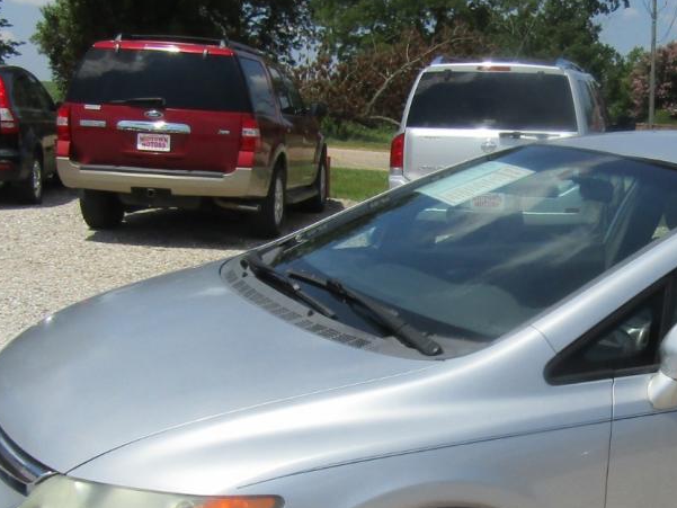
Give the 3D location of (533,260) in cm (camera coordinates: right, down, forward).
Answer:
(56, 2, 345)

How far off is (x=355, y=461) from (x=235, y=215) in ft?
38.4

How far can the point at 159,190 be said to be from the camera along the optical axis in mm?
11682

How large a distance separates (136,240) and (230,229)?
129 cm

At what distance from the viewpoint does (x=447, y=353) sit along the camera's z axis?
3025 mm

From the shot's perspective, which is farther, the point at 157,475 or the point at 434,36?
the point at 434,36

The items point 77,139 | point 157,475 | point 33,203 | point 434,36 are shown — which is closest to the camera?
point 157,475

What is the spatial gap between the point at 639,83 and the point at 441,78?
164ft

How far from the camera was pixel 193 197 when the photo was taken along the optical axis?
11843 mm

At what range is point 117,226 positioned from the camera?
1299 centimetres

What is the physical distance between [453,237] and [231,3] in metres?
28.6

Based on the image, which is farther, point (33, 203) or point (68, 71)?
point (68, 71)

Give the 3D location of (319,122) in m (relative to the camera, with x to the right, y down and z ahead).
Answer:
(-0.20, -1.59, 15.19)

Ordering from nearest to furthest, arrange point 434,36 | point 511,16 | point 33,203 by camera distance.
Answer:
point 33,203, point 434,36, point 511,16

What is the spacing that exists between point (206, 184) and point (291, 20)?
76.0ft

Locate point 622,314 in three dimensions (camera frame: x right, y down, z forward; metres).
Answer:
(0.73, 0.15, 3.07)

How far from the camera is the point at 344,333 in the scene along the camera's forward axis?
3.24m

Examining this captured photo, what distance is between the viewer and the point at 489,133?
1030 cm

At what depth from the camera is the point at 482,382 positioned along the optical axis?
114 inches

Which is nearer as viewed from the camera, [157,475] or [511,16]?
[157,475]

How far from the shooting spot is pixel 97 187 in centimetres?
1173

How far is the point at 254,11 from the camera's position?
109 ft

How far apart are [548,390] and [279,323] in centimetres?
82
